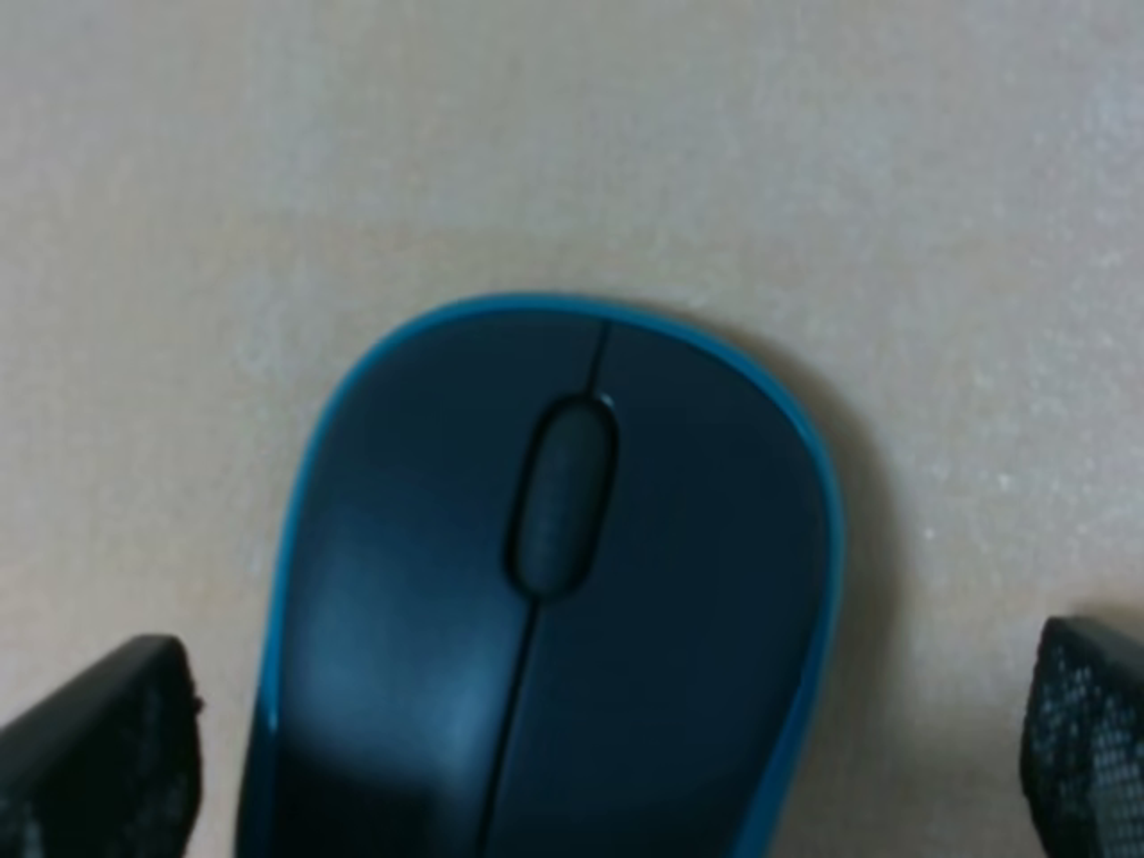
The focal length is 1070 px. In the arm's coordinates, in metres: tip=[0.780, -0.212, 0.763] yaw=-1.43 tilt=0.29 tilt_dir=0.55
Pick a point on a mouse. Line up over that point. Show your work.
Mouse: at (558, 576)
Spot straight below the gripper: (609, 712)
Offset right in the picture ≈ -0.005 m
Offset up in the picture ≈ 0.017 m
Picture right, in the arm's axes = (cos(yaw), sin(yaw)) = (cos(-1.43), sin(-1.43)) = (0.140, -0.990)
Picture up, in the arm's axes = (-sin(yaw), cos(yaw)) = (0.990, 0.140)
Move = offset right × picture right + offset up × picture up = -0.005 × (0.140, -0.990) + 0.017 × (0.990, 0.140) = (0.016, 0.007) m
Target = tip + move = (0.780, -0.212) + (0.016, 0.007) = (0.796, -0.205) m
Length of the move = √(0.016² + 0.007²) = 0.017 m
Lined up already (within 0.02 m)? 0.017 < 0.02, so yes
